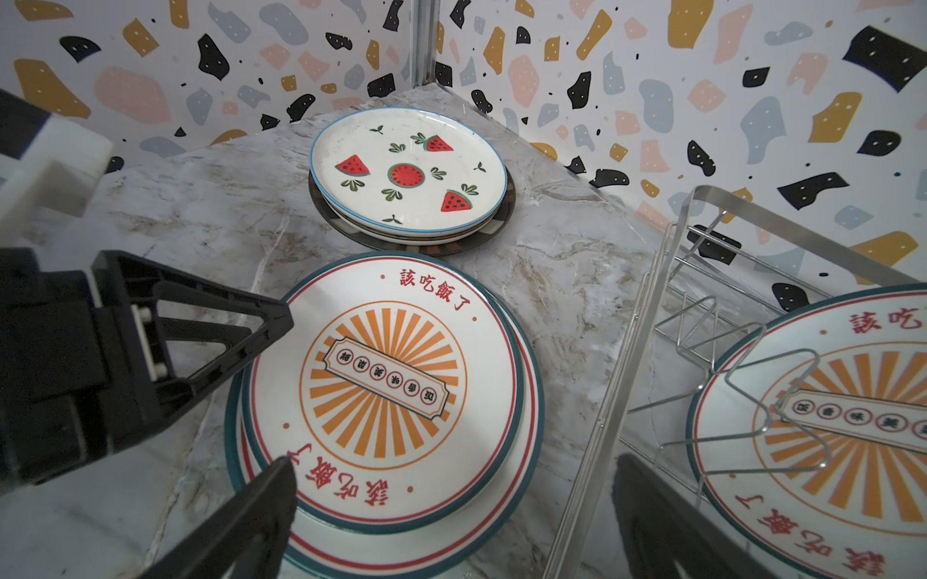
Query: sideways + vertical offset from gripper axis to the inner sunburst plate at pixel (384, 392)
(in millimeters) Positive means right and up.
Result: -46, -71
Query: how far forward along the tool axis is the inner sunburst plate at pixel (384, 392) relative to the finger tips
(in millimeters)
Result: 104
